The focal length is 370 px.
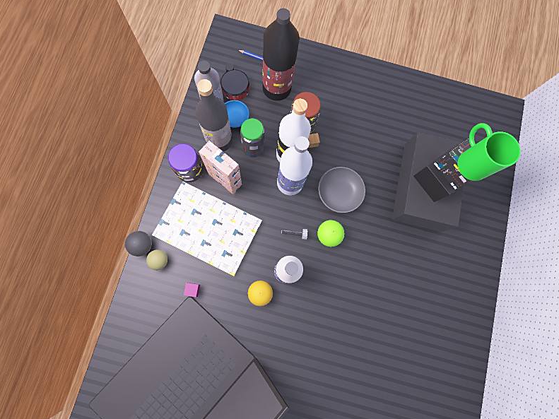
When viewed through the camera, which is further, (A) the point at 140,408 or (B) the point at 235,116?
(B) the point at 235,116

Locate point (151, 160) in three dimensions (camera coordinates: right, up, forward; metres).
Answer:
(-0.670, 0.256, 1.947)

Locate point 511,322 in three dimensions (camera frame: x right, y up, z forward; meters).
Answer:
(0.594, -0.289, 0.950)

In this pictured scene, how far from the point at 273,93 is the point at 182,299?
2.063ft

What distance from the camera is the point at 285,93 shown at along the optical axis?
1088 mm

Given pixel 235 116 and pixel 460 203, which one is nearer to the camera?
pixel 460 203

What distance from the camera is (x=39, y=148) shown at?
107.4 centimetres

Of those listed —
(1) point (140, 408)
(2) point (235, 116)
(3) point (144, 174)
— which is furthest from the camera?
(3) point (144, 174)

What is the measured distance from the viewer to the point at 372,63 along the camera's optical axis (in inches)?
45.57

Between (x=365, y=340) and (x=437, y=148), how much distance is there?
554 millimetres

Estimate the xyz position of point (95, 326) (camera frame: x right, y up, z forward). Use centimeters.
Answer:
(-88.5, -56.4, 179.3)

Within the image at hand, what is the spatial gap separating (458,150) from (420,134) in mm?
193

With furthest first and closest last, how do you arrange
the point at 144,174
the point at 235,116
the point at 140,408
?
the point at 144,174 > the point at 235,116 > the point at 140,408

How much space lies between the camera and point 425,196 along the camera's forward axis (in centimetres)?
98.1

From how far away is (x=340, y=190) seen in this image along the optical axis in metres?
1.065

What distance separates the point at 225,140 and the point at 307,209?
0.298 metres

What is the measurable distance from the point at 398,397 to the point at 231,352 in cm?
44.9

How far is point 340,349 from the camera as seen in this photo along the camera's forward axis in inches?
38.67

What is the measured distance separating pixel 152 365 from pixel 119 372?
0.082 metres

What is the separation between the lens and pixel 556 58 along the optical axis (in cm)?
223.5

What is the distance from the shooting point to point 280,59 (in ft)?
2.992

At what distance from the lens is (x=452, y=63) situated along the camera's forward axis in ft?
7.183

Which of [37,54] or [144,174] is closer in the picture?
[37,54]
